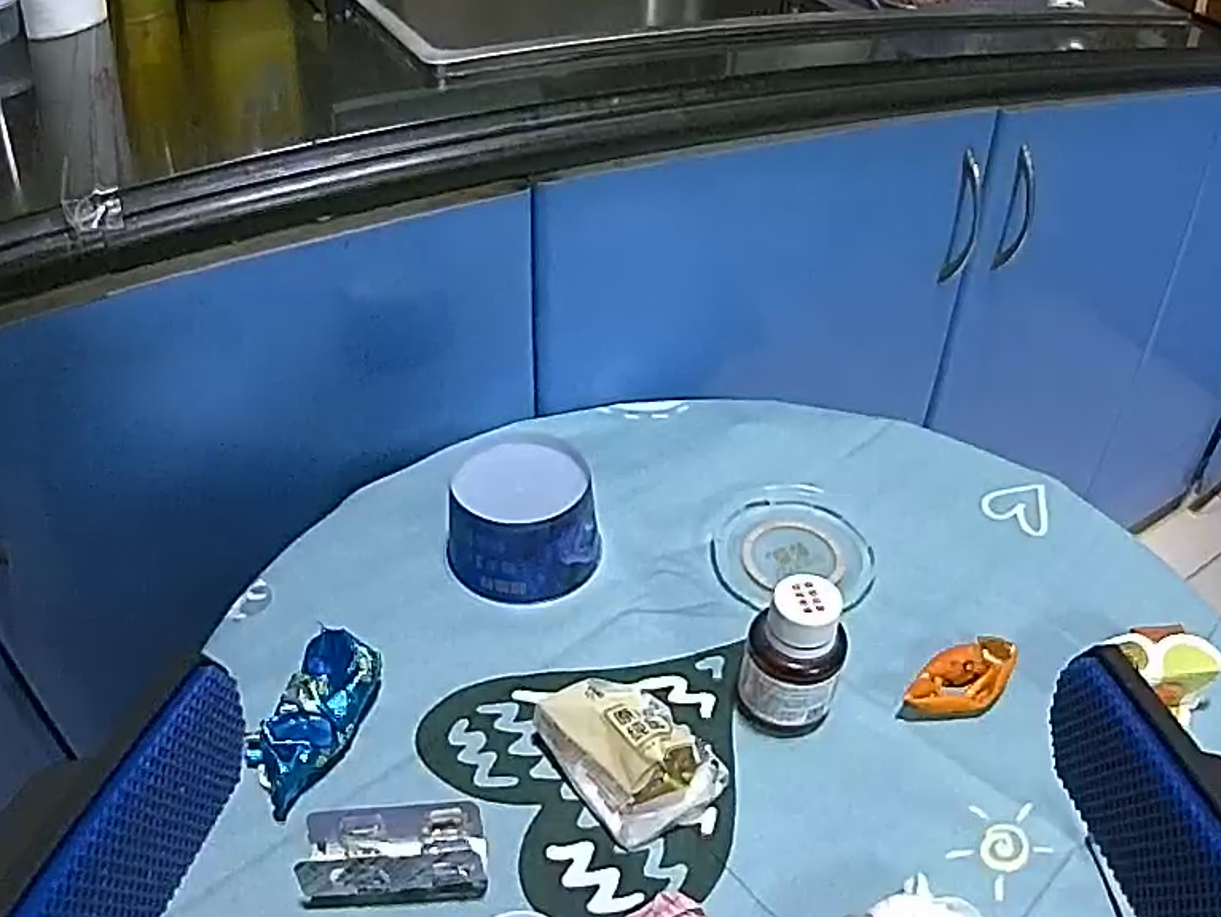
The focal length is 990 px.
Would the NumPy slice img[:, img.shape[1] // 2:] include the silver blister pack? no
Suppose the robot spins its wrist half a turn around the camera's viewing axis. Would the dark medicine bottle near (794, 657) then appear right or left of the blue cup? left
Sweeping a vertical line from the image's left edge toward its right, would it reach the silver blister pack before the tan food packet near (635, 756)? yes
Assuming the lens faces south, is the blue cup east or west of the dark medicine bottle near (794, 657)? east
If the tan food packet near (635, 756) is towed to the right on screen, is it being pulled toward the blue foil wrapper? no
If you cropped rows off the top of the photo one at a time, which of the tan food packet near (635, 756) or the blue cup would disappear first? the blue cup
